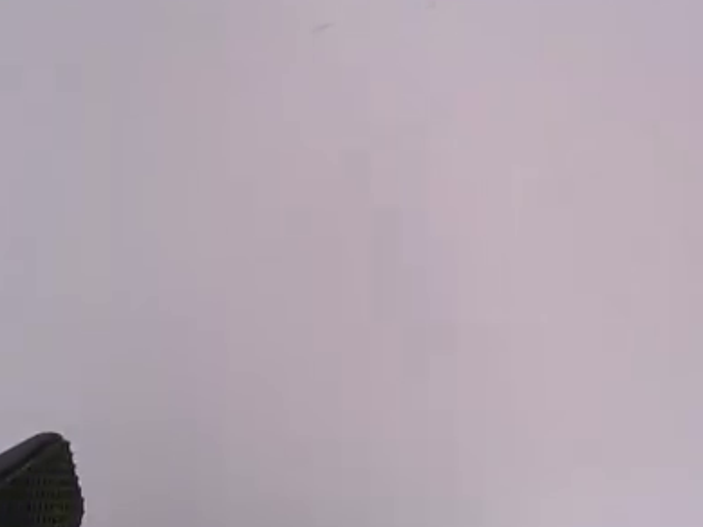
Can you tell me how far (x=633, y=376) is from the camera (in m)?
0.215

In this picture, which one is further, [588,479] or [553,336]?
[553,336]

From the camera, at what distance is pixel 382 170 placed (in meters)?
0.255

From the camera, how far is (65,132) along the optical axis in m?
0.265

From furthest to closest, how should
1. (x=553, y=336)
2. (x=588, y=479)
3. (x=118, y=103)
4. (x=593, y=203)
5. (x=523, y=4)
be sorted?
(x=523, y=4), (x=118, y=103), (x=593, y=203), (x=553, y=336), (x=588, y=479)

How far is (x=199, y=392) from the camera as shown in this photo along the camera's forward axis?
0.710ft

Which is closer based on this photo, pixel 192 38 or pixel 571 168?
pixel 571 168

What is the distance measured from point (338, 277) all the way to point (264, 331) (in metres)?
0.029

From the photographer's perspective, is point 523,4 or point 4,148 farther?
point 523,4

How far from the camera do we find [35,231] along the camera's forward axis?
24.4 centimetres

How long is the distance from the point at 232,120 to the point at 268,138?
0.017 meters

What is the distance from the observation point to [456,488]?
201mm

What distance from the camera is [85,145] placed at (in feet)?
0.859

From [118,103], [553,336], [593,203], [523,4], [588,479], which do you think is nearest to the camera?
[588,479]

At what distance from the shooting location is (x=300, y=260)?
0.237 metres

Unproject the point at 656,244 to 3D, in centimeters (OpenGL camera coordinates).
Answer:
(10.6, 0.6, -23.7)

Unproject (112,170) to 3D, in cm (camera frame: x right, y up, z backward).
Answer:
(-8.4, 3.3, -25.6)

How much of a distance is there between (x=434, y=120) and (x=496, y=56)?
0.044 meters

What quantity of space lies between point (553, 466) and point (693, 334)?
65 millimetres

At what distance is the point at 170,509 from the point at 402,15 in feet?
0.685

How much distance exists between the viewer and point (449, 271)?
23.4cm

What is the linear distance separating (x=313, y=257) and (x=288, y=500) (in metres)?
0.077

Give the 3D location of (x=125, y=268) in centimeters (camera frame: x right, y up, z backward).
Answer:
(-7.3, -0.1, -23.7)
